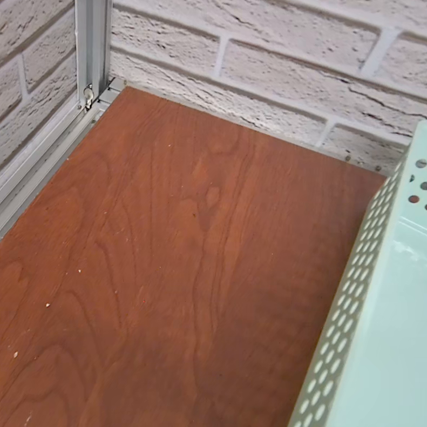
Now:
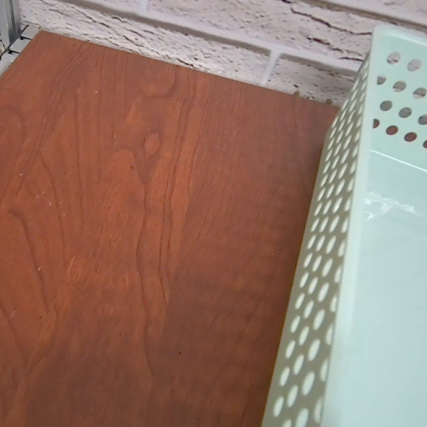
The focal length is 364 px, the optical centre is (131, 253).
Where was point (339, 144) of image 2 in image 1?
[375, 219]
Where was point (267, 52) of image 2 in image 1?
[323, 120]
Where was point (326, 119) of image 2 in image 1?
[372, 187]
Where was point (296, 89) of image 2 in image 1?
[347, 154]
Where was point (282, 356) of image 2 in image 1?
[304, 390]
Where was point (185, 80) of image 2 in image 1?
[247, 140]
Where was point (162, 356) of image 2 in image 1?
[207, 375]
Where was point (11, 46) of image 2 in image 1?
[100, 95]
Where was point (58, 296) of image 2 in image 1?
[129, 315]
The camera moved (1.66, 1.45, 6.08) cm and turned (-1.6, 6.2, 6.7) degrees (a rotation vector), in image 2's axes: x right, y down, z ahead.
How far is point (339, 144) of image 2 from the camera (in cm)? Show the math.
Same point in image 1: (375, 219)
Lens distortion: small, but non-square pixels can throw off triangulation
Depth: about 24.1 cm
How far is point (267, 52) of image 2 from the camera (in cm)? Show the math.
Same point in image 1: (323, 120)
Lens distortion: small, but non-square pixels can throw off triangulation
Depth: about 36.4 cm
